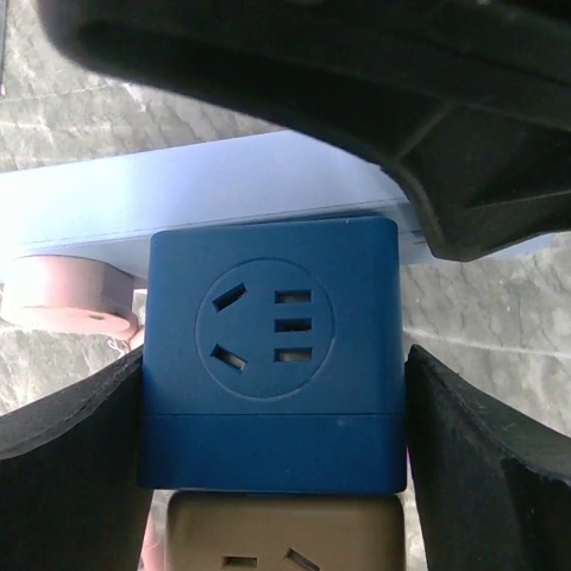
Prompt: If motion from the dark blue cube seen at (273, 419)'s position to the pink round socket seen at (69, 294)'s position continued one more equal step, would it end up to the left or right of the pink round socket seen at (69, 294)?
Response: left

Prompt: Were the photo reflected across its horizontal midline, where would the pink round socket seen at (69, 294) end up, left or right?
Response: left

Prompt: Sorting the dark blue cube seen at (273, 419) and the pink round socket seen at (69, 294) by pixel row counted from the top, largest first, which ends up first in the list: the pink round socket seen at (69, 294) or the dark blue cube seen at (273, 419)?
Response: the dark blue cube

